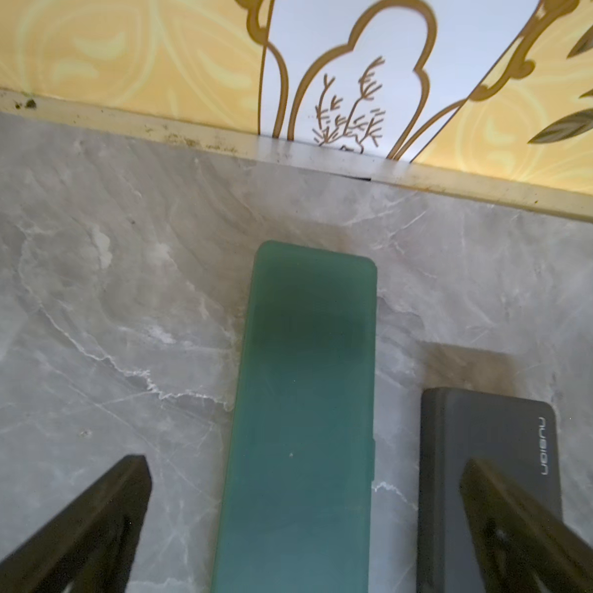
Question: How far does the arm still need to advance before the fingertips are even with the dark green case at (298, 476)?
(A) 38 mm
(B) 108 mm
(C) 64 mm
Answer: A

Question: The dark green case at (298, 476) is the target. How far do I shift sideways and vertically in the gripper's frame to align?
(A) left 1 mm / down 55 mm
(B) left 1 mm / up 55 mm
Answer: A

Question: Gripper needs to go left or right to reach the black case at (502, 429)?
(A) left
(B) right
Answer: B

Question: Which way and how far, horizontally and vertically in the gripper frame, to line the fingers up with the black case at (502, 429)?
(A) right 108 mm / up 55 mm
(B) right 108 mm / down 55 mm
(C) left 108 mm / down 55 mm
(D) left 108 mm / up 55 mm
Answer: B

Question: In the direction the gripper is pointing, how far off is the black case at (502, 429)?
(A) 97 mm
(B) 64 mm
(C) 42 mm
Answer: B

